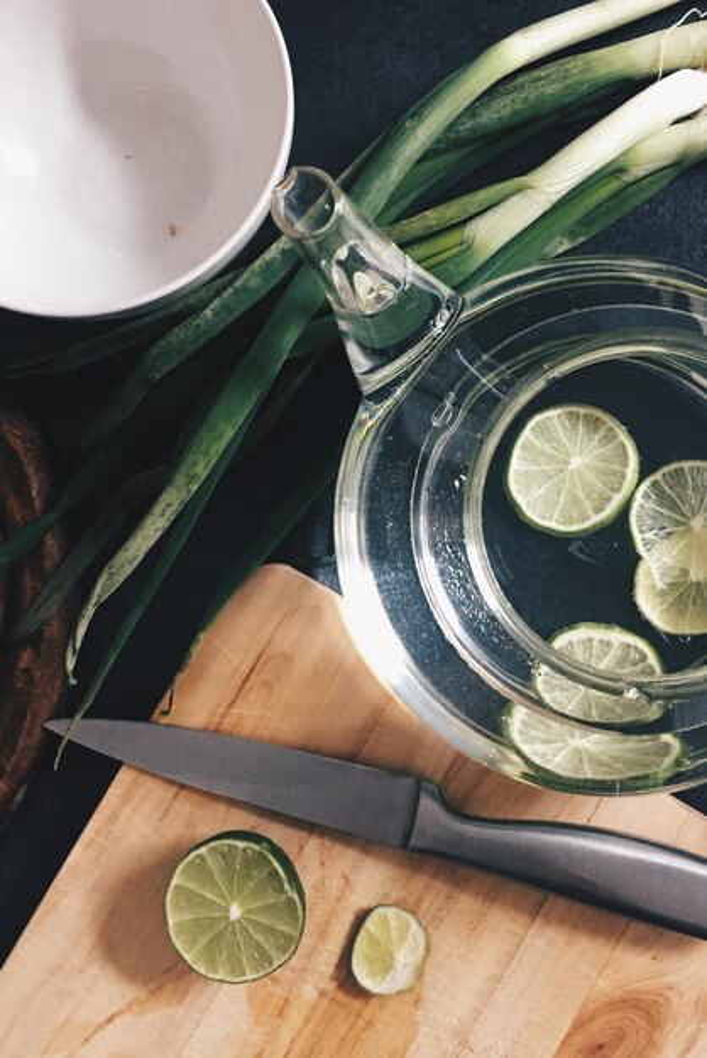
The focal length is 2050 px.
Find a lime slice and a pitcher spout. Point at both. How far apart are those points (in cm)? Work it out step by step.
Lime slice: pixel (589, 749), depth ≈ 68.1 cm
Pitcher spout: pixel (364, 279), depth ≈ 63.3 cm
Difference across the image ≈ 16.8 cm
Depth difference = 68.1 - 63.3 = 4.8 cm
Straight-line distance = √(difference across the image² + depth difference²) = √(16.8² + 4.8²) = 17.5 cm
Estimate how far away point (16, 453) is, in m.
0.721
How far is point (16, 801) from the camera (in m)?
0.735
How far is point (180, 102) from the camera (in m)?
0.732
